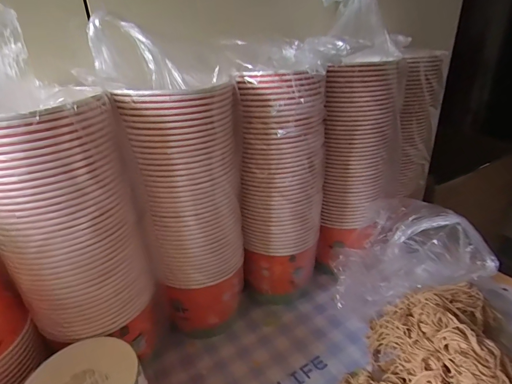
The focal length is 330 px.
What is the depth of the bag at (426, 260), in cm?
63.0
